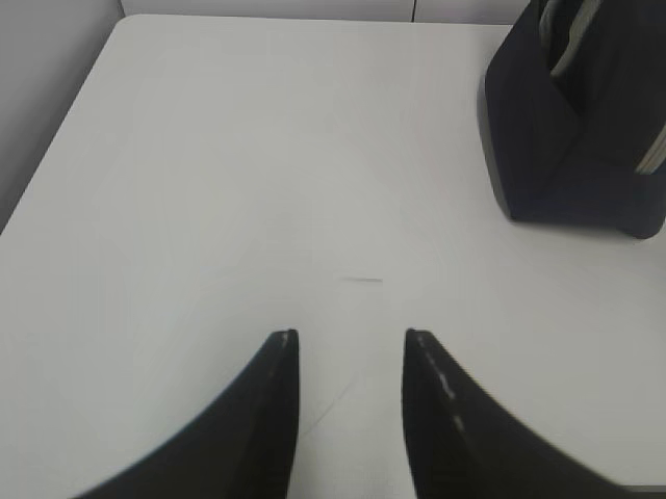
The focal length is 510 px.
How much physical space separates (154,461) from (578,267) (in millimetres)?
369

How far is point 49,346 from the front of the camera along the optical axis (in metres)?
0.355

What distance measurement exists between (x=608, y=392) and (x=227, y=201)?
0.311m

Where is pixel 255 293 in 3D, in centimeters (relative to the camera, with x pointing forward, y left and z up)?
(37.8, 5.7, -4.5)

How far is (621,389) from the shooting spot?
326 millimetres

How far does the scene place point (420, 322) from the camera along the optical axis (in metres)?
0.358

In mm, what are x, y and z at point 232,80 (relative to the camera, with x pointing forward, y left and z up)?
(526, 103, 156)

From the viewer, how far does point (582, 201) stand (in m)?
0.366

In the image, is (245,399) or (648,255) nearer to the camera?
(245,399)

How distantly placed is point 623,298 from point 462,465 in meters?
0.347

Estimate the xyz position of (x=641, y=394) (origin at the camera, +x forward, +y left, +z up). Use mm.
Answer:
(324, -193, -102)

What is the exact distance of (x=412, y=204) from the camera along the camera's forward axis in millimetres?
422

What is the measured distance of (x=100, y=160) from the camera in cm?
46.7

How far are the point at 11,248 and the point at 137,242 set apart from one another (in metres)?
0.096

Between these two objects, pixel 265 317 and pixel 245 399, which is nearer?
pixel 245 399

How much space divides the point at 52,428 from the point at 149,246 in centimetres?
14.4

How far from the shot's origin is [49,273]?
0.394 meters

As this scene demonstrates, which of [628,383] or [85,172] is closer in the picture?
[628,383]

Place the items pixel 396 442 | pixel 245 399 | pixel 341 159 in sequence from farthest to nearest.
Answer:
pixel 341 159 → pixel 396 442 → pixel 245 399

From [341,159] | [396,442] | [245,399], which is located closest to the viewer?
[245,399]

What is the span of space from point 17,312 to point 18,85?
21.8 centimetres

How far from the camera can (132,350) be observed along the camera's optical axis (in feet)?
1.154

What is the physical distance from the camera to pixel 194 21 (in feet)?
1.953
